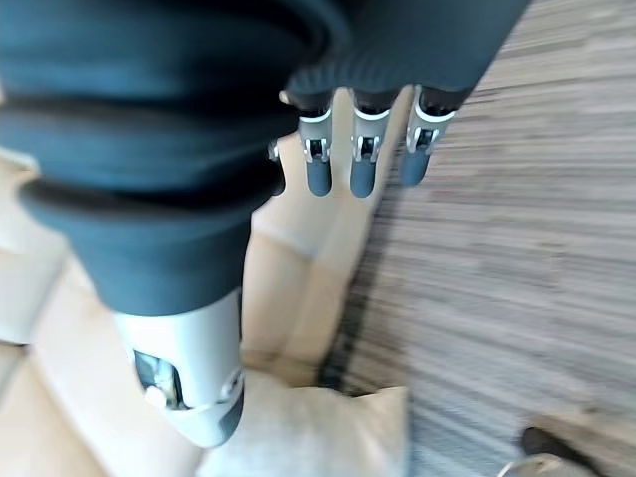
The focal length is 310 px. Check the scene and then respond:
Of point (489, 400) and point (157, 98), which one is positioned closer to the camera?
point (157, 98)

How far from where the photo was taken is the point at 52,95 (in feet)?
0.127

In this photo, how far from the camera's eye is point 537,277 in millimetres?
620

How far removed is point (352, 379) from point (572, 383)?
1.293 ft

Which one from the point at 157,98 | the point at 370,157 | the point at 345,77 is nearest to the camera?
the point at 157,98

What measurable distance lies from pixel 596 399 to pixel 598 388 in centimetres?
1.8

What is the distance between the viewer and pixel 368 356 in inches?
28.09

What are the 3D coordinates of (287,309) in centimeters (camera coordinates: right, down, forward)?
(-5.4, 12.6, 54.9)

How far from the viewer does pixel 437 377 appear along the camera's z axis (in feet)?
2.066

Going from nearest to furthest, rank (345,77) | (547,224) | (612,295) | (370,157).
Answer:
(345,77) → (370,157) → (612,295) → (547,224)

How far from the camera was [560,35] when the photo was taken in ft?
2.630

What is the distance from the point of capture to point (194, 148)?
4.2cm

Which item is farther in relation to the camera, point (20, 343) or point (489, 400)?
point (20, 343)

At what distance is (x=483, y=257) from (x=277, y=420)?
0.526 metres

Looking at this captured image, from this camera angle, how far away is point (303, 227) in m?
0.570

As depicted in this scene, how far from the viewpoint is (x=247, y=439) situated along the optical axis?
377mm

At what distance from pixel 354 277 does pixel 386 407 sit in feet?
1.035

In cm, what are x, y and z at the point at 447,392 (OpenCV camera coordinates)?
(25.0, 29.8, 61.1)

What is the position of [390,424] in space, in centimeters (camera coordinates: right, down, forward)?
(13.0, 33.4, 55.9)

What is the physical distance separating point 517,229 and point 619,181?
0.187 metres

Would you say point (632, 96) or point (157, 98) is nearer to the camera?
point (157, 98)

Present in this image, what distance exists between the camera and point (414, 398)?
24.94 inches

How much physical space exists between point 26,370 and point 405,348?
89.4 centimetres
